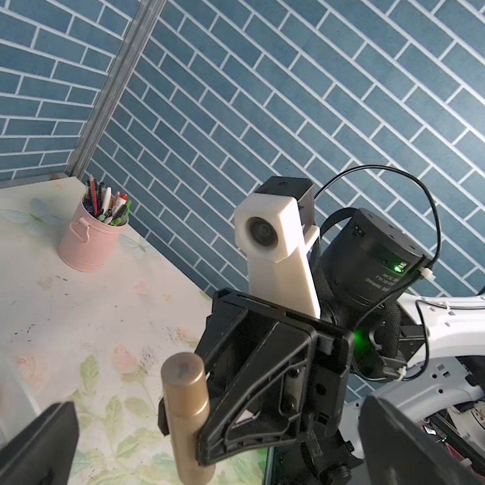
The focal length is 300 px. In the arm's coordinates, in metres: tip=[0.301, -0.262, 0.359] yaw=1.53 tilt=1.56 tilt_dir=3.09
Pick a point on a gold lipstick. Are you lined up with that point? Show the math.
Gold lipstick: at (185, 411)
Where the gripper would land, going straight down: below the image
Error right in the image ≈ 0.010 m
Error up in the image ≈ 0.021 m
Image right, in the arm's axes = (cos(yaw), sin(yaw)) = (cos(1.53), sin(1.53)) = (0.041, 0.999)
Image up, in the arm's axes = (-sin(yaw), cos(yaw)) = (-0.999, 0.041)
Move = error right * image right + error up * image up = 0.010 * (0.041, 0.999) + 0.021 * (-0.999, 0.041) = (-0.021, 0.011) m
Goal = tip + move = (0.301, -0.262) + (-0.021, 0.011) = (0.280, -0.251) m
Length of the move = sqrt((-0.021)^2 + 0.011^2) = 0.024 m
Lined up (within 0.02 m)? 0.024 >= 0.02, so no
